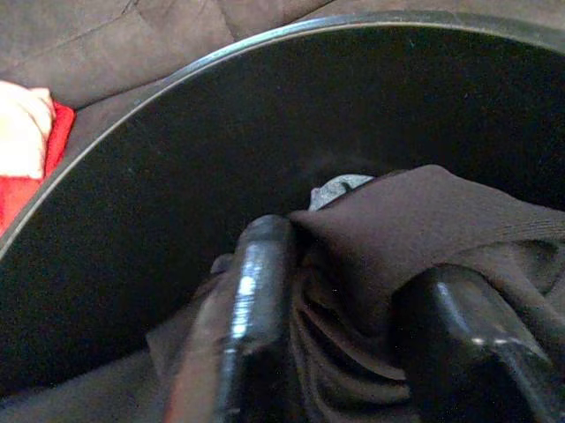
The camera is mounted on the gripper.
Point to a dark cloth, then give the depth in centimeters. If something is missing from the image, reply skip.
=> (416, 211), 7.6 cm
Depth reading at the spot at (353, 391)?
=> Maybe 9.4 cm.
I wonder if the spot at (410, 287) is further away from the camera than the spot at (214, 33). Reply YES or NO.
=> NO.
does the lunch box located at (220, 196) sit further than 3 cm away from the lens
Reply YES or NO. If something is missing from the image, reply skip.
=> skip
